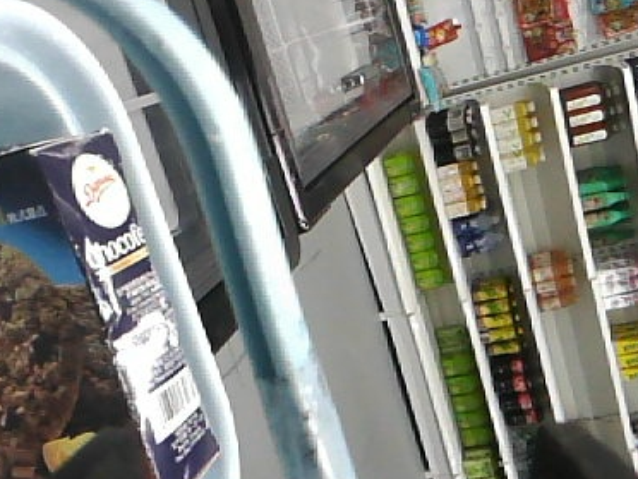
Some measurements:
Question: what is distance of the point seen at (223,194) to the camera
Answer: 123 mm, roughly.

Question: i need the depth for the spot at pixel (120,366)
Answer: The depth is 254 mm.

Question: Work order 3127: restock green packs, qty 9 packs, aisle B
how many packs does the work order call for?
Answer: 9 packs

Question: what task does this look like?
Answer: Probably grocery shopping or item picking

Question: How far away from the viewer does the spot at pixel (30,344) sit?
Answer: The spot at pixel (30,344) sits about 261 mm away.

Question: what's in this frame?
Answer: A tilted view of a shop, with a dark blue box and light blue curved plastic in the foreground and shelves of colorful packaged goods behind.

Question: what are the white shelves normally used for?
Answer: They hold and display products for sale.

